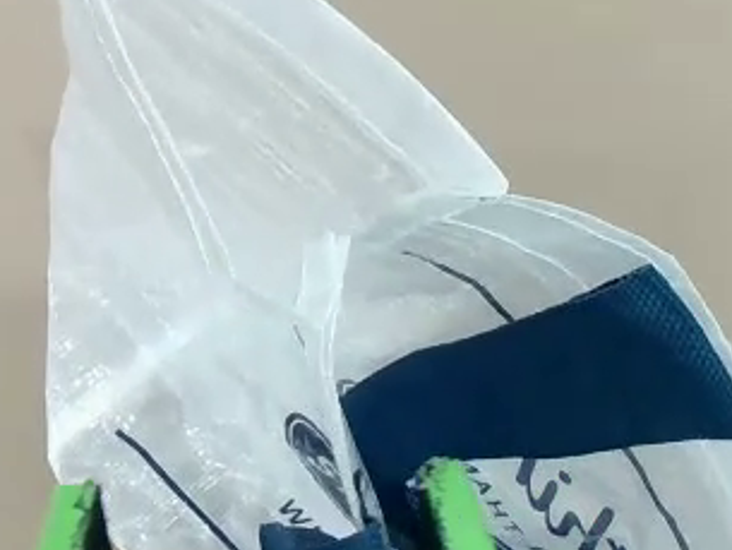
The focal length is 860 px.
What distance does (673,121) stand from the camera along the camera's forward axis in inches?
16.29

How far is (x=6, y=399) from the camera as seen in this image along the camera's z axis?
0.342 m

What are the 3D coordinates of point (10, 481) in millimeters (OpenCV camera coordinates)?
(-151, 87, 340)

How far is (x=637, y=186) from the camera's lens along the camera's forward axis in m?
0.407

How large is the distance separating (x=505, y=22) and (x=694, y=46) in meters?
0.107

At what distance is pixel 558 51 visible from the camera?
1.322ft

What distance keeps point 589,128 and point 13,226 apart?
0.878ft

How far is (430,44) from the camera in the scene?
1.277 ft

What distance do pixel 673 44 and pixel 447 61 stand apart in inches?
4.91

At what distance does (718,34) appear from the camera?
42.4cm

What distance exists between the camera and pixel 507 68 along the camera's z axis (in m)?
0.397

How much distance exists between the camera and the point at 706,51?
42.2 centimetres

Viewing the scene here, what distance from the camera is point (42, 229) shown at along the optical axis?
1.151ft

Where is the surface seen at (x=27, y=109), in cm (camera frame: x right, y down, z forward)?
(-14.6, -7.3, 35.2)

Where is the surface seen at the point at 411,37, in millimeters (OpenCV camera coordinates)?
(22, -109, 387)
